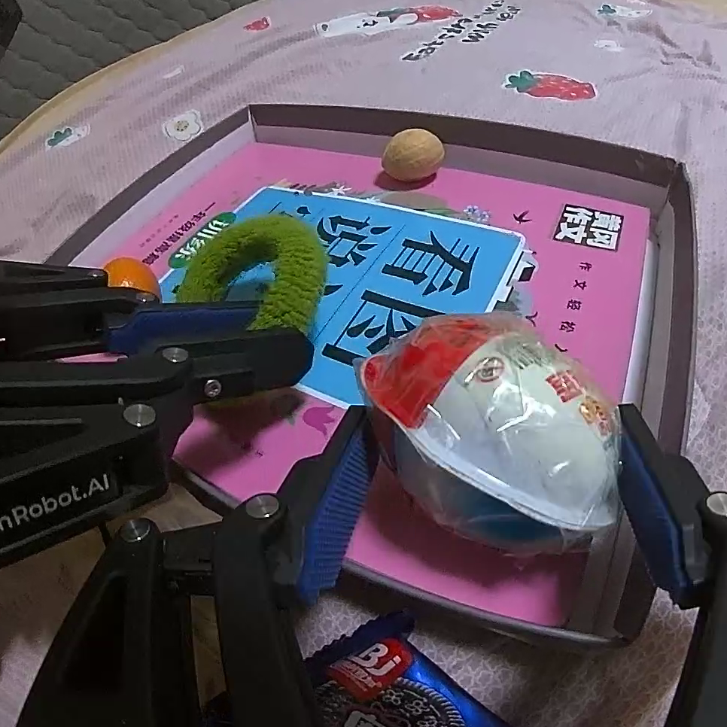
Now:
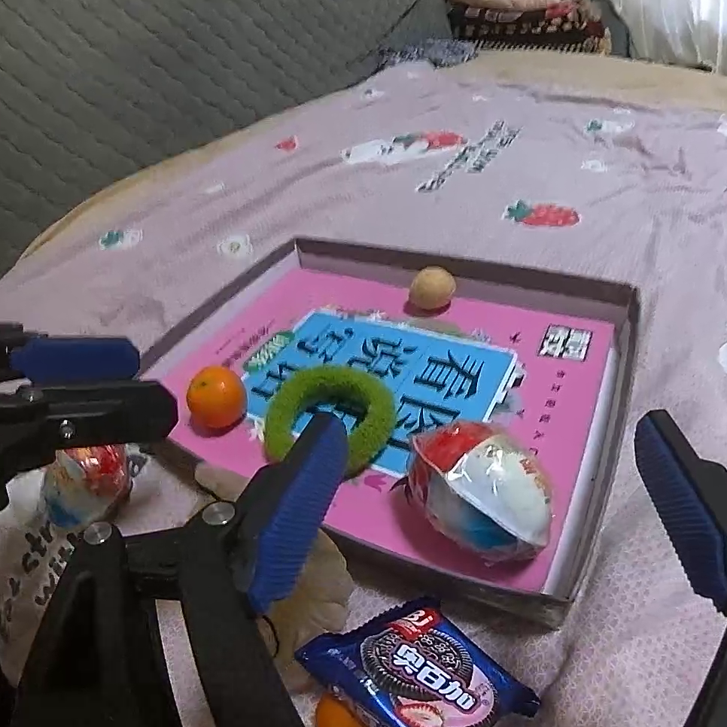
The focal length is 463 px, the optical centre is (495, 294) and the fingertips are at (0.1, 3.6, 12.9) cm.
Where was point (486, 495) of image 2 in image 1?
[488, 460]
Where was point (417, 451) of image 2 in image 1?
[368, 383]
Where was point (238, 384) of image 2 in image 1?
[152, 281]
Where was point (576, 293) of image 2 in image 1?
[602, 167]
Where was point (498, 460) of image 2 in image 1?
[507, 383]
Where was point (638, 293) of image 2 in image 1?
[683, 170]
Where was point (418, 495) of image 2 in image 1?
[385, 460]
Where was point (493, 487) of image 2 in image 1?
[502, 440]
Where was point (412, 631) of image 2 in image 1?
[367, 686]
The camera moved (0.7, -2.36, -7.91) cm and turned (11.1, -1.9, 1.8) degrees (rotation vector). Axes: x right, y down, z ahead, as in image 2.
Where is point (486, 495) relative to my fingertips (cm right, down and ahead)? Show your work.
Match in image 1: (488, 460)
Lens distortion: too large to triangulate
Estimated depth: about 16.1 cm
Right of the camera: about -0.3 cm
Down from the camera: about 7.5 cm
Offset = (right, down, depth) - fingertips = (-0.3, 7.5, 16.1) - (0.1, 3.6, 12.9) = (-0.4, 3.9, 3.2) cm
Between the fingers? no
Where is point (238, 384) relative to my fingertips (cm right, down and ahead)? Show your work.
Match in image 1: (152, 281)
Lens distortion: too large to triangulate
Estimated depth: about 24.2 cm
Right of the camera: about -15.3 cm
Down from the camera: about 5.3 cm
Offset = (right, down, depth) - fingertips = (-15.3, 5.3, 24.2) - (0.1, 3.6, 12.9) = (-15.4, 1.7, 11.3) cm
Between the fingers? no
